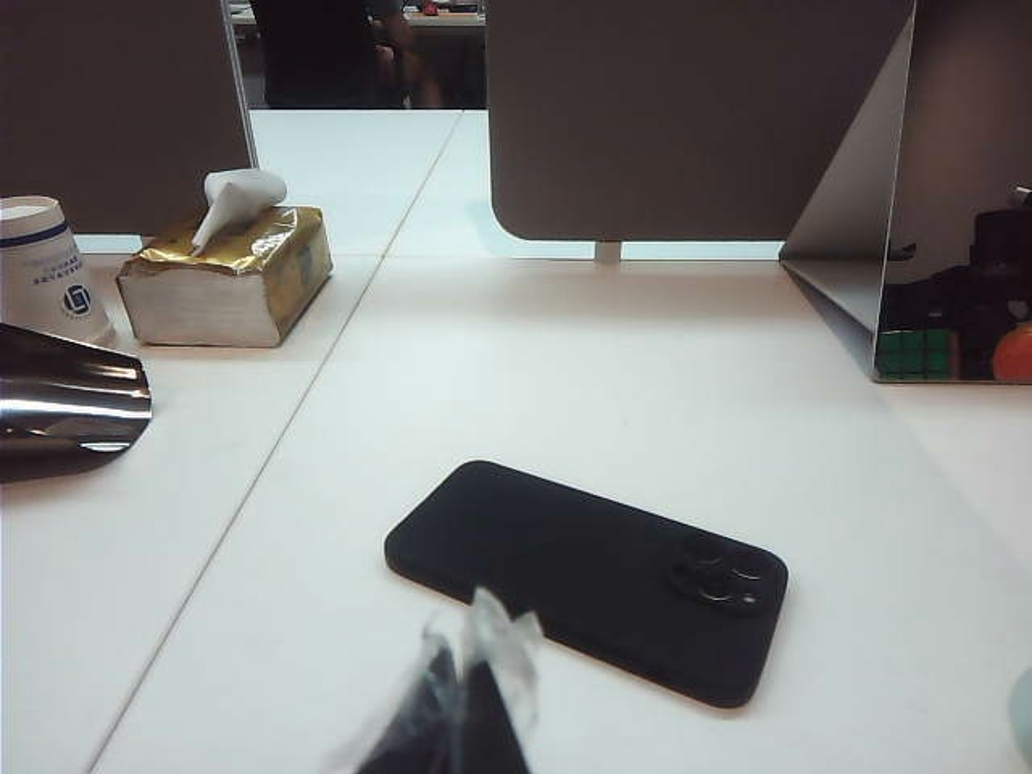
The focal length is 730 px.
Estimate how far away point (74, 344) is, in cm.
41.9
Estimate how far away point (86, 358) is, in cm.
41.9
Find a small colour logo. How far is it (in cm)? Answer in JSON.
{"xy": [76, 297], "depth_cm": 47.6}
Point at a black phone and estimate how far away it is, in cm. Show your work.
Pixel: (661, 597)
Opposite edges: (409, 517), (771, 638)
Span in the image = √((771 - 409)² + (638 - 517)²) = 382 px
True span ≈ 16.0 cm
Distance from the camera = focal length × true span / span in the image = 730 × 16.0 / 382 = 30.6 cm
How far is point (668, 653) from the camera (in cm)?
26.8
